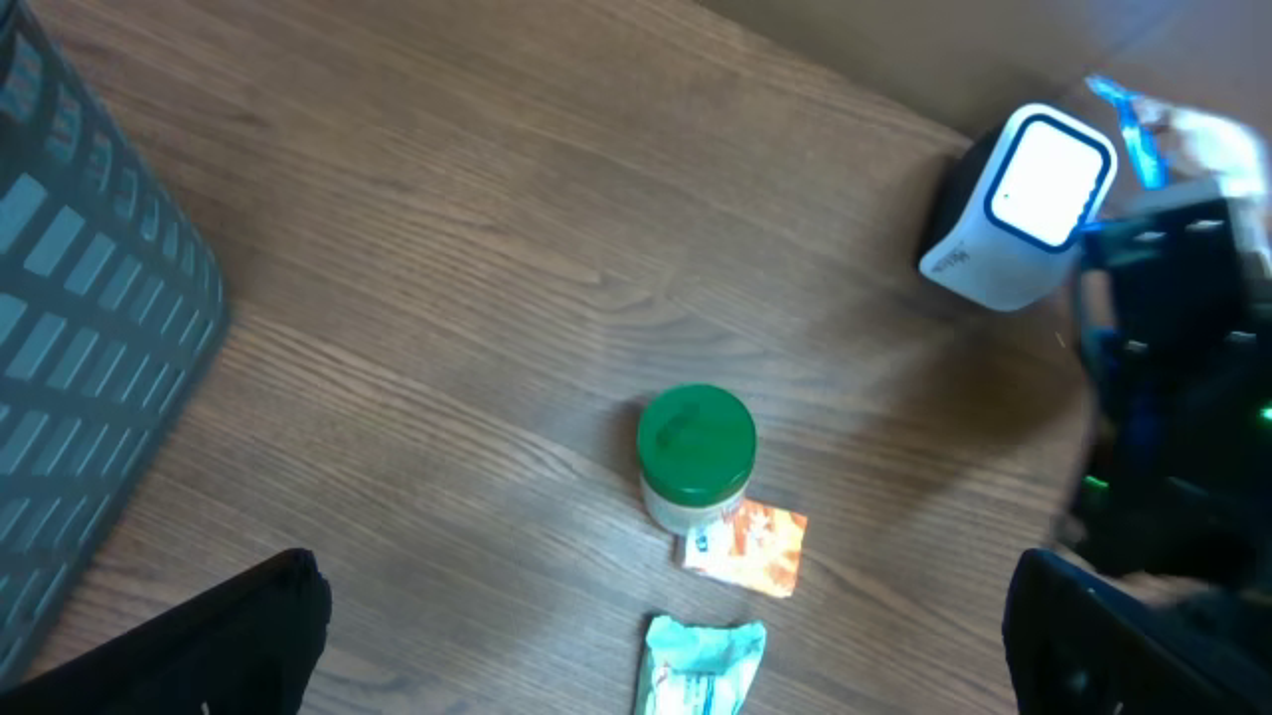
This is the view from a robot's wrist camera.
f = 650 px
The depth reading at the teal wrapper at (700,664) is 38.7 cm.
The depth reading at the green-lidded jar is 35.4 cm.
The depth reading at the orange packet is 40.5 cm.
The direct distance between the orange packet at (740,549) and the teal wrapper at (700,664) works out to 7.2 cm.
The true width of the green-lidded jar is 6.1 cm.
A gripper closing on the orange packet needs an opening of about 7.2 cm.
